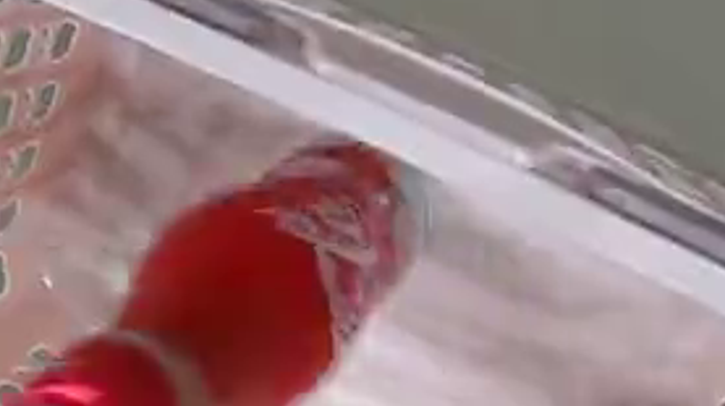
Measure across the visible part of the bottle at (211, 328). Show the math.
Physical size ≈ 4.5 cm
Opposite edges: (139, 264), (292, 400)
Size in the image = sqrt((292 - 139)^2 + (400 - 264)^2) = 205 px
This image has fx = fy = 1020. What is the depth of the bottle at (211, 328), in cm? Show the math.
Depth = focal length * physical size / size in the image = 1020 * 4.5 / 205 = 22.4 cm
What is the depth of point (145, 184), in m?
0.353
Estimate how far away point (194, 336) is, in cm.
20.4
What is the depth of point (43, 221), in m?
0.351
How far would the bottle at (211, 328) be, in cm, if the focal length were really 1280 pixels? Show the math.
Depth = focal length * physical size / size in the image = 1280 * 4.5 / 205 = 28.1 cm
